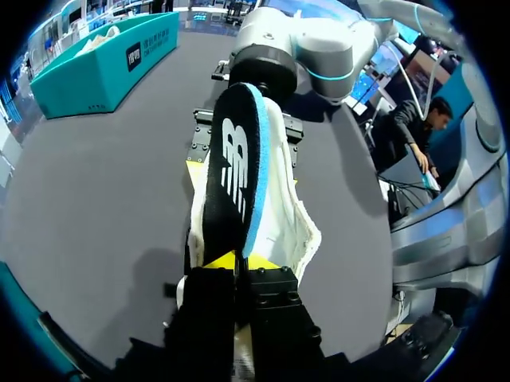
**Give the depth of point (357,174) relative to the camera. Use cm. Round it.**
Around 31 cm

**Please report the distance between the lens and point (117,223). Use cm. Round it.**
Around 16 cm

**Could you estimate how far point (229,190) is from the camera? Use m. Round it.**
Around 0.11 m

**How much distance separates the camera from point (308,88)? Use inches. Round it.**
Around 17 in

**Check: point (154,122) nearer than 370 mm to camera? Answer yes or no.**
Yes

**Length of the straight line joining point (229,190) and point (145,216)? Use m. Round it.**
Around 0.14 m

